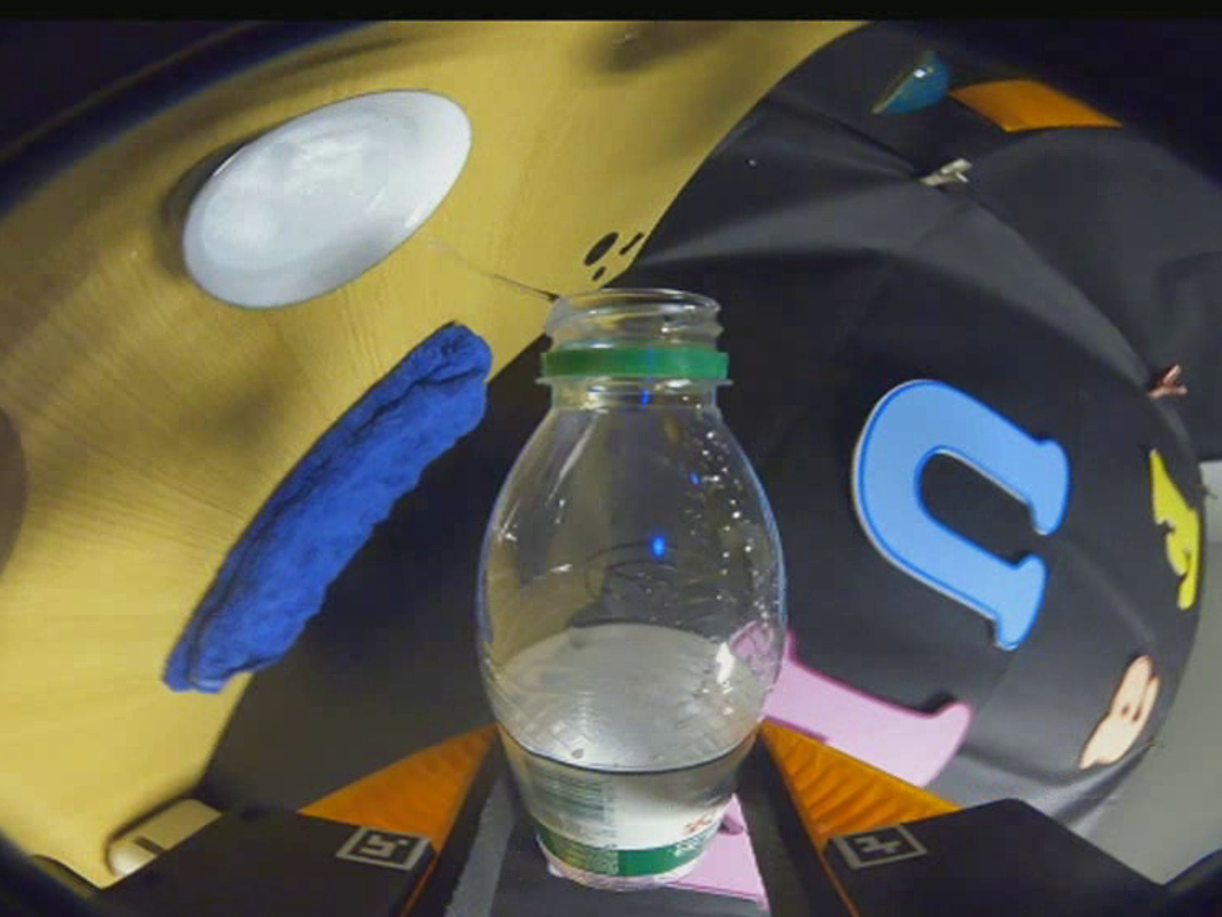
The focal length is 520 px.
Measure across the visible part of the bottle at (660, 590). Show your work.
Actual size ≈ 5.7 cm
Edges: (479, 590), (783, 590)
Apparent size = 783 - 479 = 304 px
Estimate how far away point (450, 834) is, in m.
0.080
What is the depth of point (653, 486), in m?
0.086
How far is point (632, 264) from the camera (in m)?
0.459
